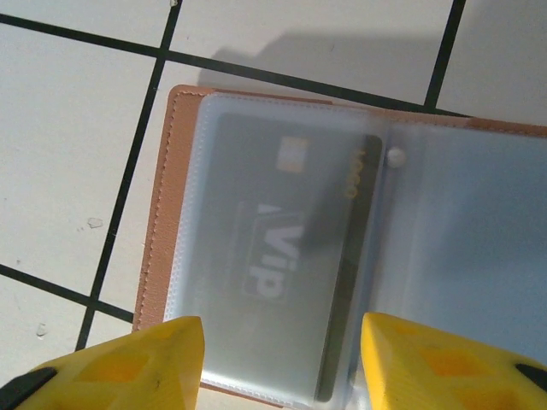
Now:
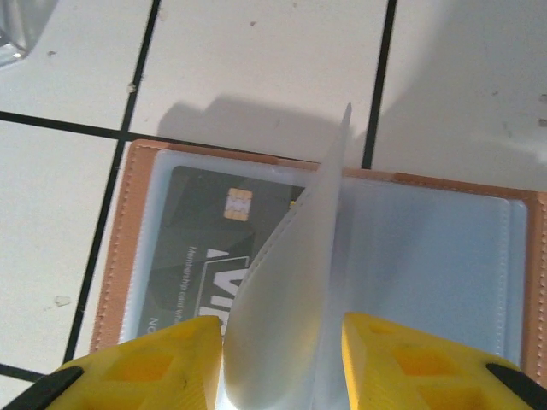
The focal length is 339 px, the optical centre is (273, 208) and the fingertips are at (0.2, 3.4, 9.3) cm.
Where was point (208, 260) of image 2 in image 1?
[259, 215]
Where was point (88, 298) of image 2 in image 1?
[120, 221]
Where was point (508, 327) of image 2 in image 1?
out of view
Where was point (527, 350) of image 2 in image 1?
out of view
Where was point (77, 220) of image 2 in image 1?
[111, 143]
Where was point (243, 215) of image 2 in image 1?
[298, 166]
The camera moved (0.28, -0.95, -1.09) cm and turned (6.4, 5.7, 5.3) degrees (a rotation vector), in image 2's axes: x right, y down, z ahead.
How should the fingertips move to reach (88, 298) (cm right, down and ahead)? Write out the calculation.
In image 1: (120, 221)
Lens distortion: small
Corrected for the turn = (120, 221) rotated by (-6.4, -5.7, -5.3) degrees = (79, 278)
Shift in y = 278 - 298 = -20 px
Pixels from centre = 278 - 208 = 70 px
Depth = (focal length * move down - pixels from centre * move ahead) / shift = (339 * (-0.95) - 70 * (-1.09)) / (-20) = (-322.05 - (-76.3)) / (-20) = -245.75 / (-20) = 12.3 cm
Right of the camera = (x - centre x) * depth / focal length = (88 - 273) * 12.3 / 339 = -6.7 cm
Down from the camera = (y - centre y) * depth / focal length = (298 - 208) * 12.3 / 339 = 3.3 cm
From the fingertips = (right, down, depth) - fingertips = (-6.7, 3.3, 12.3) - (0.2, 3.4, 9.3) = (-6.9, -0.1, 3.0) cm
Between the fingers? no
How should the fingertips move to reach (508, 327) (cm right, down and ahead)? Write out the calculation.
In image 1: out of view, so can't triangulate
Depth ~ 11.3 cm
Right of the camera = (x - centre x) * depth / focal length = (508 - 273) * 11.3 / 339 = 7.8 cm
Down from the camera = (y - centre y) * depth / focal length = (327 - 208) * 11.3 / 339 = 4.0 cm
From the fingertips = (right, down, depth) - fingertips = (7.8, 4.0, 11.3) - (0.2, 3.4, 9.3) = (7.6, 0.6, 2.0) cm
Between the fingers? no
